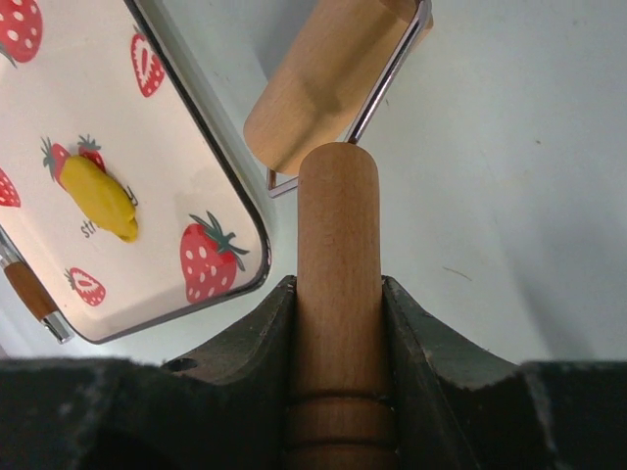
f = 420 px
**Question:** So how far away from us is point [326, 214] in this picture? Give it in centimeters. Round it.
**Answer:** around 13 centimeters

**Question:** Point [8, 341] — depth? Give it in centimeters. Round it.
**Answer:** around 71 centimeters

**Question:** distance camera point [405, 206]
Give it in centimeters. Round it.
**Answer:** around 22 centimeters

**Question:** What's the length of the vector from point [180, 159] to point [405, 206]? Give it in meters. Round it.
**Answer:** around 0.16 meters

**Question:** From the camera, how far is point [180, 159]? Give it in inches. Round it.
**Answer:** around 11 inches

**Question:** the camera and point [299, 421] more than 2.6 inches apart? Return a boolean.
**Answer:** true

